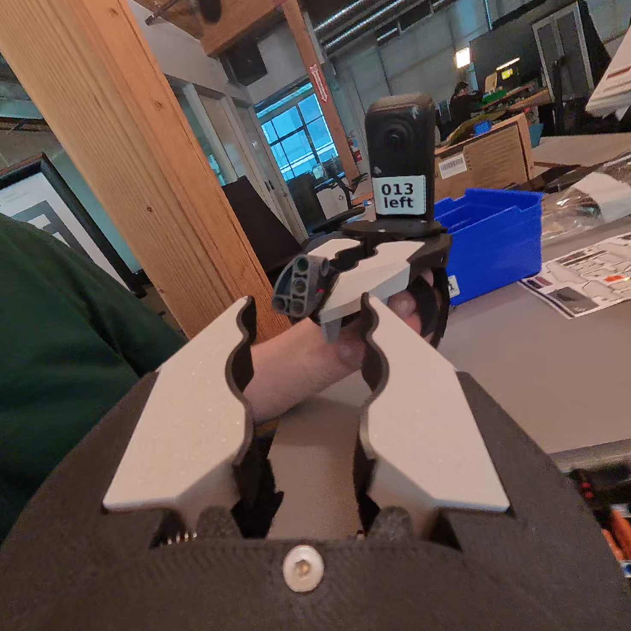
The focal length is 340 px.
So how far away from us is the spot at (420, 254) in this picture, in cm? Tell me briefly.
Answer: From the viewpoint of this photo, the spot at (420, 254) is 19.4 cm away.
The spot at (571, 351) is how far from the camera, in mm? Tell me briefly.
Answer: The estimated depth of the spot at (571, 351) from the camera is 324 mm.
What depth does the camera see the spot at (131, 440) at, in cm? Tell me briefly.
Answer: Relative to the camera, the spot at (131, 440) sits at a depth of 7.1 cm.
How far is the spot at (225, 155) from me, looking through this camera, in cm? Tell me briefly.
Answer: The estimated depth of the spot at (225, 155) from the camera is 427.4 cm.
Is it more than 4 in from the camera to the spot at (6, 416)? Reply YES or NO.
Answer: YES
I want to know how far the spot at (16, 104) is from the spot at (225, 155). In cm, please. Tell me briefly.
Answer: Straight-line distance, the spot at (16, 104) to the spot at (225, 155): 195.7 cm.
